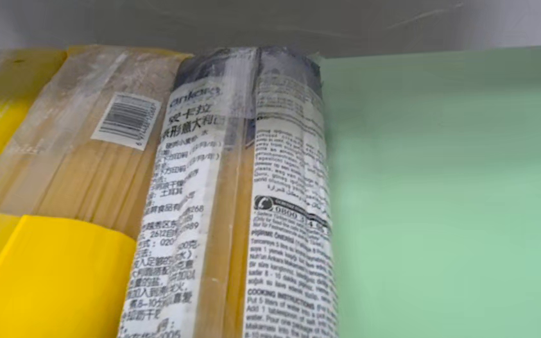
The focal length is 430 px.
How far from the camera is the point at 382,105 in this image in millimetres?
254

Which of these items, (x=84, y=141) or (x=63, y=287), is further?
(x=84, y=141)

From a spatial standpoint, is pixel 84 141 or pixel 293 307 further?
pixel 84 141

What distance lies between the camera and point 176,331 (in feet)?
0.427

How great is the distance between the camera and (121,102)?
0.234 meters

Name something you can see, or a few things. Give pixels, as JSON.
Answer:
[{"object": "clear black-and-white printed packet", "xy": [231, 258]}]

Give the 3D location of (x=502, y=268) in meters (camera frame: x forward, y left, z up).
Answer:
(0.171, -0.097, -0.039)

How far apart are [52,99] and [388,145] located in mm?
177

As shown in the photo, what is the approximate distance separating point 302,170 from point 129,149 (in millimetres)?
86

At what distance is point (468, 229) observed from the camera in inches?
7.35

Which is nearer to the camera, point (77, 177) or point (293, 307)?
point (293, 307)

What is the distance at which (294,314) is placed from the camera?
13.6 cm

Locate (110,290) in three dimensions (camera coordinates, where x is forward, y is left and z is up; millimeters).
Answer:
(164, 60, -44)

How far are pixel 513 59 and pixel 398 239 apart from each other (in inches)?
6.32

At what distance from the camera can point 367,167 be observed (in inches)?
8.64

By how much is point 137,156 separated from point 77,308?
0.247ft

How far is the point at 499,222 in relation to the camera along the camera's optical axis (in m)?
0.187

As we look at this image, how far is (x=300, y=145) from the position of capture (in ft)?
0.630
